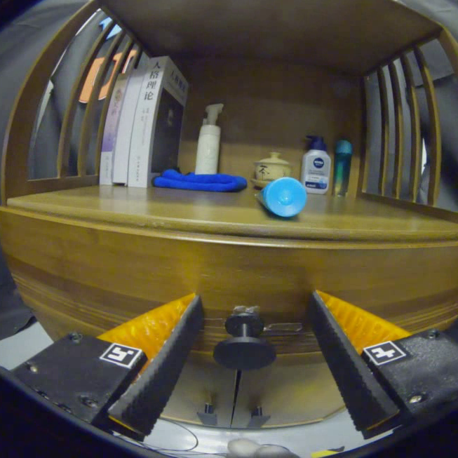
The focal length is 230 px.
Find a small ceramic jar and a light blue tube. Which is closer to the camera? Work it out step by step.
Small ceramic jar: pixel (271, 168), depth ≈ 40.6 cm
Light blue tube: pixel (284, 197), depth ≈ 16.3 cm
Comparison: 16.3 < 40.6
Closer: light blue tube
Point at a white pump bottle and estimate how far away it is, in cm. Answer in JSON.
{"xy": [209, 142], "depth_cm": 41.7}
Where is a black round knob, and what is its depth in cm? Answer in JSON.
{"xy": [244, 346], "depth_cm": 9.6}
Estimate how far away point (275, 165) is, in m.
0.404
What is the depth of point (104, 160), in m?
0.304
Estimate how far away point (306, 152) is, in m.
0.474
